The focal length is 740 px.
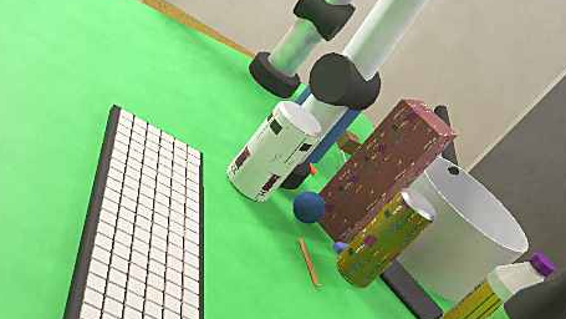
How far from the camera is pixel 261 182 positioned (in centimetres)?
92.9

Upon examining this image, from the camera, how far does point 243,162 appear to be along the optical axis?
93.3 cm

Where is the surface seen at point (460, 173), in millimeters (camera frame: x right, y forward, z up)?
(280, 1216, -23)

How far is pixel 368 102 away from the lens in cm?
100.5

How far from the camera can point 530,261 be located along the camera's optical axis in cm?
95.1

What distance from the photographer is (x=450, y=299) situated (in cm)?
109.9

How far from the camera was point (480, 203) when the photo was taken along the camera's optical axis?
1219 mm

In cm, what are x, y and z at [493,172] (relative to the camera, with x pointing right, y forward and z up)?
(46.0, 169.6, -3.0)

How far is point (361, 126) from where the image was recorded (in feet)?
4.82

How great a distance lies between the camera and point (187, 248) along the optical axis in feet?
2.44

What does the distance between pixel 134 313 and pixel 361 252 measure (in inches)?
14.94

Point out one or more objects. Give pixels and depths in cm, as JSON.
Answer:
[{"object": "pot", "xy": [452, 237], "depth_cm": 104.7}, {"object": "keyboard", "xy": [139, 285], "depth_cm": 65.2}, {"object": "can", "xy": [274, 151], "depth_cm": 91.0}, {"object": "box", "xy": [382, 168], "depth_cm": 96.9}]
